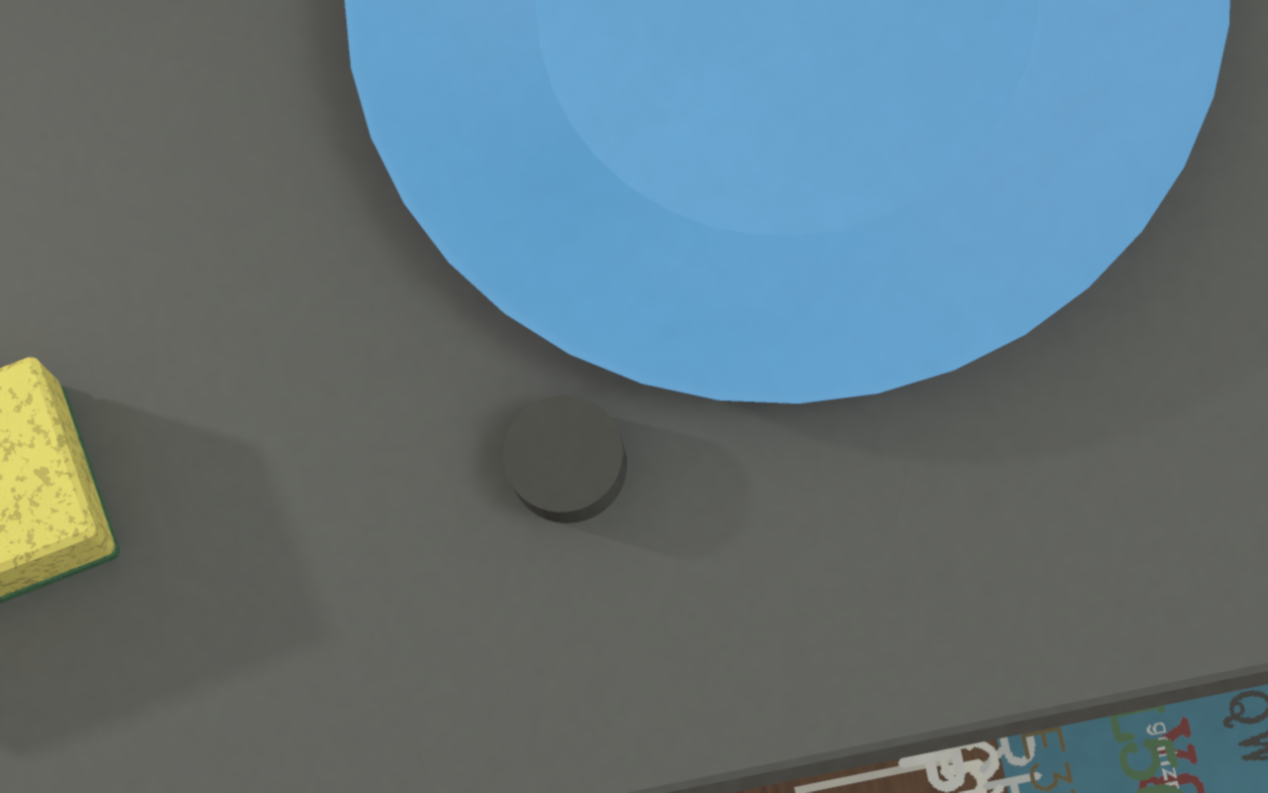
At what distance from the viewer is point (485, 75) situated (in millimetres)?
1023

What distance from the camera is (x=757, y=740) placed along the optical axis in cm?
97.7

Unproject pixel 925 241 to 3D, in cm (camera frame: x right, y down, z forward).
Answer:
(8.5, -4.5, 100.0)

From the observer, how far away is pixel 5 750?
3.264 feet

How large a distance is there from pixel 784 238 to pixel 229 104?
0.570ft

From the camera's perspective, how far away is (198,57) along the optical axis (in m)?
1.043

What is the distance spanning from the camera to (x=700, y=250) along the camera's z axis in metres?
1.007

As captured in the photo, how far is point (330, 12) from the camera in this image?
104.3cm

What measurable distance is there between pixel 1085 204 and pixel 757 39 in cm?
11.1

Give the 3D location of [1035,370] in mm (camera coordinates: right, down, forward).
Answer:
(116, -8, 997)

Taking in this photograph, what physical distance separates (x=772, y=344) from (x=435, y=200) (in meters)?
0.107

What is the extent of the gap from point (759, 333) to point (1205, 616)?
150 mm

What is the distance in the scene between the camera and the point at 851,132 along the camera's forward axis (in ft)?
3.330

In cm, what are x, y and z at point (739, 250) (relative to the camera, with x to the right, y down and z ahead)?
(3.1, -4.3, 100.7)

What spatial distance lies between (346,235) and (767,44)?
138mm

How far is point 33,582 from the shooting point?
996 mm

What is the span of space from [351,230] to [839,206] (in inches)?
5.73

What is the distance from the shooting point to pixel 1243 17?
1018 millimetres
